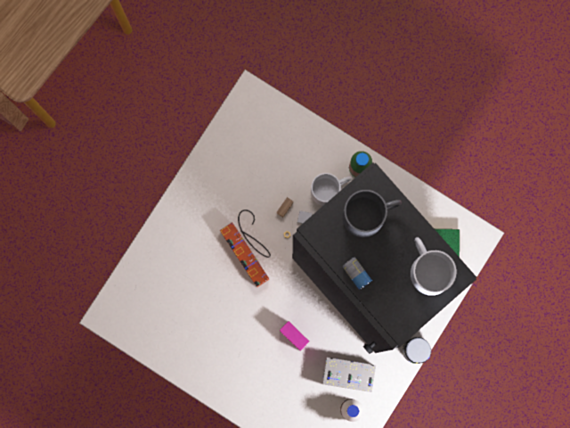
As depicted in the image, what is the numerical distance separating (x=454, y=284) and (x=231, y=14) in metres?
1.731

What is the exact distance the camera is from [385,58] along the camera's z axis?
4.340m

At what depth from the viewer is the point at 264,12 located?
435.7 cm

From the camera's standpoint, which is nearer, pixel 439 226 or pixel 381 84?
pixel 439 226

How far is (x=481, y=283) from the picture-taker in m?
4.259

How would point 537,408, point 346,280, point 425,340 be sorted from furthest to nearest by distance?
point 537,408
point 425,340
point 346,280

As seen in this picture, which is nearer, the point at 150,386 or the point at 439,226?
the point at 439,226

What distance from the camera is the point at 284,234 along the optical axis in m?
3.525

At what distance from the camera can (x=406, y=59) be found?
4339 millimetres

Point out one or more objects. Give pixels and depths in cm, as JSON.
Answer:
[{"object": "battery", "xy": [356, 273], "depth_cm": 287.2}, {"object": "mug", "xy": [326, 187], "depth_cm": 354.3}]

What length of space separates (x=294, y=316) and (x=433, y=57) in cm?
120.2

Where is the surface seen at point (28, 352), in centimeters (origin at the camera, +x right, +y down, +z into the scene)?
(-78.8, 42.5, 424.0)

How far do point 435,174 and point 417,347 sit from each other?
39.89 inches

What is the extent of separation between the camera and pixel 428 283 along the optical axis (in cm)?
289.8

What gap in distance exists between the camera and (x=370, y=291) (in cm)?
290.1

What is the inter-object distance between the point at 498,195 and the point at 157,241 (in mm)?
1251

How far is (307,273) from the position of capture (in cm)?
343.3

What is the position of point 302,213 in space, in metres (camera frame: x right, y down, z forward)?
(0.044, -0.001, 3.523)
